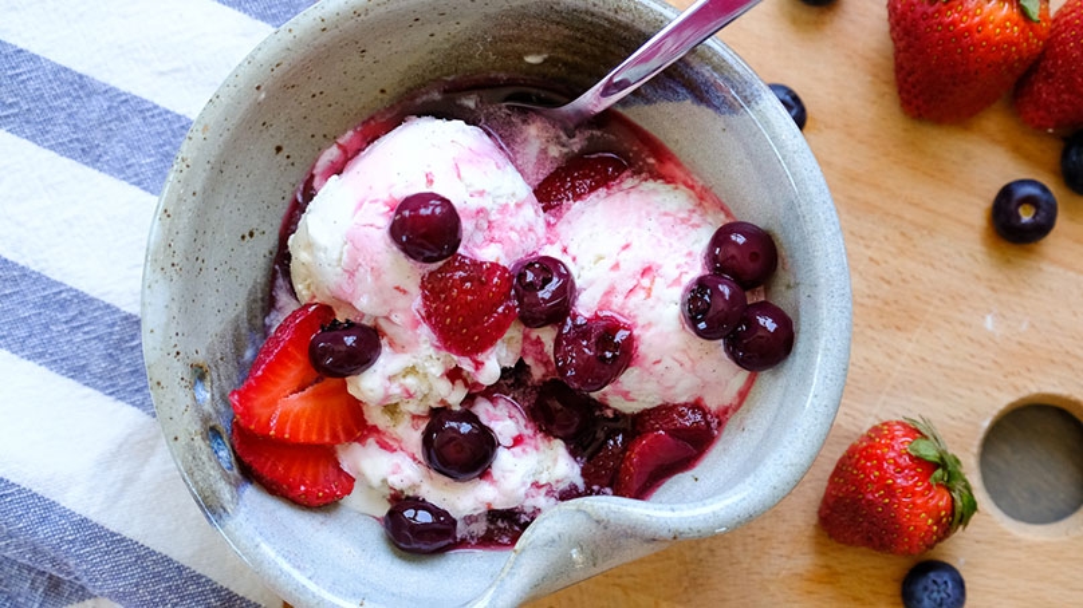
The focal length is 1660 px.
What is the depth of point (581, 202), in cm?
34.9
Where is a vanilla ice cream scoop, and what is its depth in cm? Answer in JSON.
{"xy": [389, 275], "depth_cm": 32.6}
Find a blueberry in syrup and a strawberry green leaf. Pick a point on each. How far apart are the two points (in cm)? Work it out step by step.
Blueberry in syrup: pixel (593, 351), depth ≈ 33.1 cm
Strawberry green leaf: pixel (945, 470), depth ≈ 36.1 cm
Offset across the image ≈ 8.2 cm
Depth offset = 36.1 − 33.1 = 3.0 cm
Distance = √(offset across the image² + depth offset²) = √(8.2² + 3.0²) = 8.7 cm
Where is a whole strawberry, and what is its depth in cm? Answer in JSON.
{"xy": [897, 490], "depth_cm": 35.8}
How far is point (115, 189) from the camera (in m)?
0.377
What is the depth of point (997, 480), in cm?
39.8
